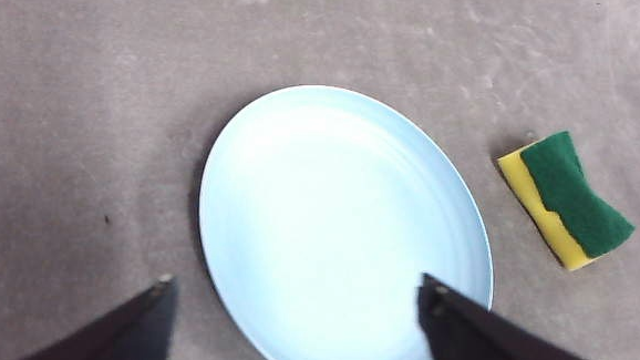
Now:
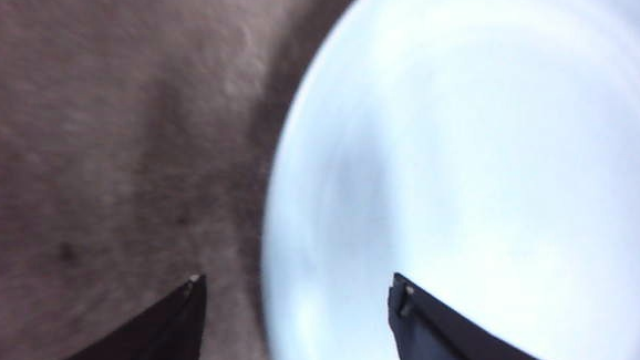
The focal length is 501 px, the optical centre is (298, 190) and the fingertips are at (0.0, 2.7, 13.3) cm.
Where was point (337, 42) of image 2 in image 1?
[231, 133]
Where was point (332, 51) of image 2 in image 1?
[229, 137]
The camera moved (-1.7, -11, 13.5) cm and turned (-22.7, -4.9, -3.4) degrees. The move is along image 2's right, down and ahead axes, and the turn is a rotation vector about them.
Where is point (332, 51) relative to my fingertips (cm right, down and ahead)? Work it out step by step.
Match in image 1: (229, 137)
Lens distortion: small
Corrected for the turn = (229, 137) rotated by (22.7, 4.9, 3.4) degrees = (277, -87)
Parallax in y = -87 - 51 = -138 px
Pixels from centre = -87 - 190 = -277 px
Depth = (focal length * move down - pixels from centre * move ahead) / parallax = (501 * (-11) - (-277) * 13.5) / (-138) = (-5511 - (-3739.5)) / (-138) = -1771.5 / (-138) = 12.8 cm
Right of the camera = (x - centre x) * depth / focal length = (332 - 298) * 12.8 / 501 = 0.9 cm
Down from the camera = (y - centre y) * depth / focal length = (51 - 190) * 12.8 / 501 = -3.6 cm
Offset = (right, down, depth) - fingertips = (0.9, -3.6, 12.8) - (0.0, 2.7, 13.3) = (0.9, -6.3, -0.5) cm
Between the fingers? no
